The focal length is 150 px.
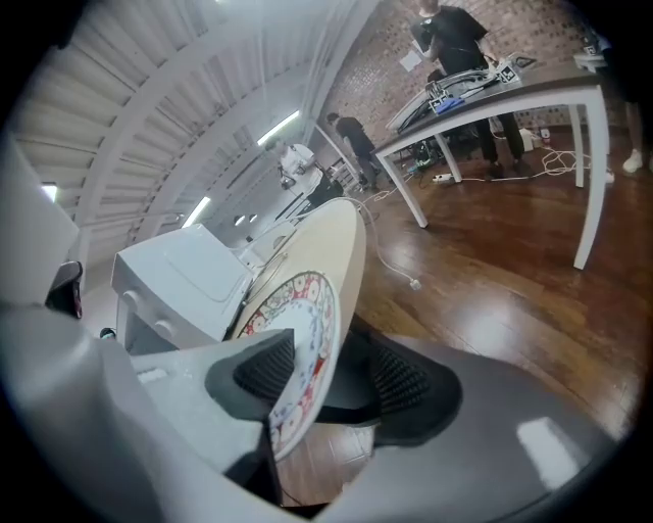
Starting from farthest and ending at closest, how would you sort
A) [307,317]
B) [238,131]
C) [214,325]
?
[238,131], [214,325], [307,317]

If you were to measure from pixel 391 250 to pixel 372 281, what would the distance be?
12.94 inches

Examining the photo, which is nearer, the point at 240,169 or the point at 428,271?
the point at 428,271

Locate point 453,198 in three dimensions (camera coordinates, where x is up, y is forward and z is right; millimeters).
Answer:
(532, 1115, 1090)

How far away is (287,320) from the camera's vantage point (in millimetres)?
150

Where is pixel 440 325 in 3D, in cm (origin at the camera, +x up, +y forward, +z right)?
(-32.4, 62.7, 53.2)

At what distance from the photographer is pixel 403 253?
1163 mm

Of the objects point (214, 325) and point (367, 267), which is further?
point (367, 267)

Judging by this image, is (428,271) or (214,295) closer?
(214,295)

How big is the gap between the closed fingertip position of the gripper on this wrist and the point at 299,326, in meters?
0.019

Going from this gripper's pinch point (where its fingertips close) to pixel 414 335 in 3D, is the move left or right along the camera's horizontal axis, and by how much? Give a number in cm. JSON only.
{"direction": "right", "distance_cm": 43.6}

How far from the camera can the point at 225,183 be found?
362.7cm

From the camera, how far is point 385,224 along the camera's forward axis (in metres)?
1.675

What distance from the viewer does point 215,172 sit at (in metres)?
3.064

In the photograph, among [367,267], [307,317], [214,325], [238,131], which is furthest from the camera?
[238,131]

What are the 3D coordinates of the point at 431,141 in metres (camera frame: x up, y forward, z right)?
(1.692, 1.689, 1.450)

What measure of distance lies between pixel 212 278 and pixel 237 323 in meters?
0.113

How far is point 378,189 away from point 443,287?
2.460 metres

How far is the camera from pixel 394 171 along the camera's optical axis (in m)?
0.963

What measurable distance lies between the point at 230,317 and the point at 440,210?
1.549 meters

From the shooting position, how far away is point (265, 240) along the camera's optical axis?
21.57 inches

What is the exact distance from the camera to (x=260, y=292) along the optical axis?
0.322 m

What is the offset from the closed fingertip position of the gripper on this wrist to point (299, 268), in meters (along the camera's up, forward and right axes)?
(0.037, 0.145, -0.044)

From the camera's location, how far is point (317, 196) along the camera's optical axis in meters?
1.861

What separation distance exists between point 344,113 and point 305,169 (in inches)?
105.42

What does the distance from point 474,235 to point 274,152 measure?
6.974 feet

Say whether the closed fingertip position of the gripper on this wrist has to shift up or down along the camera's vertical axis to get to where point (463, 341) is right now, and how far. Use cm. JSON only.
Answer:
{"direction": "down", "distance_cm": 30.5}
